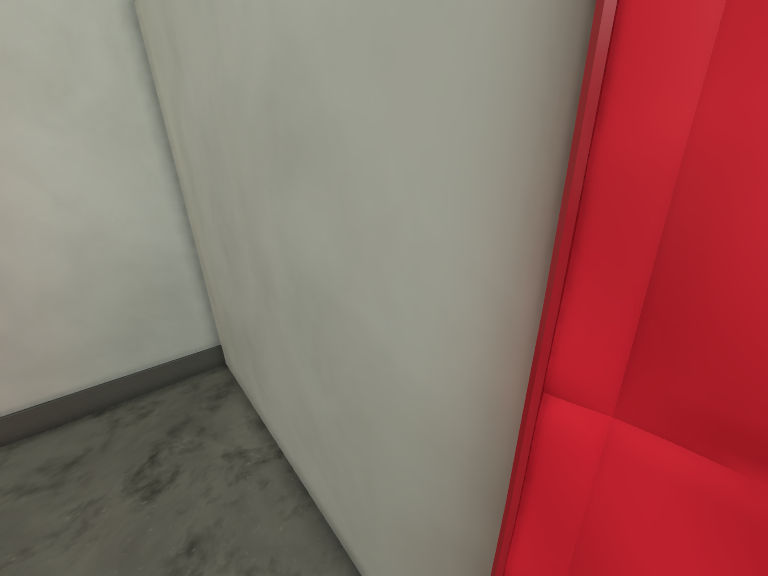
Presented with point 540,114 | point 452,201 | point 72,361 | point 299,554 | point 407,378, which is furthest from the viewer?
point 72,361

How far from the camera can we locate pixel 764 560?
0.079 m

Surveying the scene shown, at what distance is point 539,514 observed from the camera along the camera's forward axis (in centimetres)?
12.2

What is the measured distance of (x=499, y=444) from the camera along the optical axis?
0.622 feet

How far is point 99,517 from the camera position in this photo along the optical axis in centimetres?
58.1

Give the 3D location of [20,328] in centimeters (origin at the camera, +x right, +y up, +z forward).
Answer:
(-94.2, -10.5, 74.6)

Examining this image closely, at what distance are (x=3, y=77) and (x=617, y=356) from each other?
119.6 centimetres

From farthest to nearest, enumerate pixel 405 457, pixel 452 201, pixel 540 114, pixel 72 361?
1. pixel 72 361
2. pixel 405 457
3. pixel 452 201
4. pixel 540 114

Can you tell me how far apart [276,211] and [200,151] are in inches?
15.00

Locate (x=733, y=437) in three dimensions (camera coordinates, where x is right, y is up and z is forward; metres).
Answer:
(0.096, -0.041, 0.079)

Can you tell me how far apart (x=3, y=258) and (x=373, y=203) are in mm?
1038

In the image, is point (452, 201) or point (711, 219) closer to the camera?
point (711, 219)

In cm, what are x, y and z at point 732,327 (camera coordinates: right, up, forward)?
(9.0, -1.0, 7.4)

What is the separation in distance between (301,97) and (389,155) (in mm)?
133

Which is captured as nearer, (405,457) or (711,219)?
(711,219)

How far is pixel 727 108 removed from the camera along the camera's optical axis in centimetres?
7.0

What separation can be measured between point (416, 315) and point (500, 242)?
0.288 feet

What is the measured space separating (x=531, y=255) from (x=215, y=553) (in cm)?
71.8

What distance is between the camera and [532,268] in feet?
0.479

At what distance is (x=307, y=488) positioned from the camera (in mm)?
609

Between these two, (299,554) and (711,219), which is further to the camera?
(299,554)

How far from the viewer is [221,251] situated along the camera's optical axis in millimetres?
683

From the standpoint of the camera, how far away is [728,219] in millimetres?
72
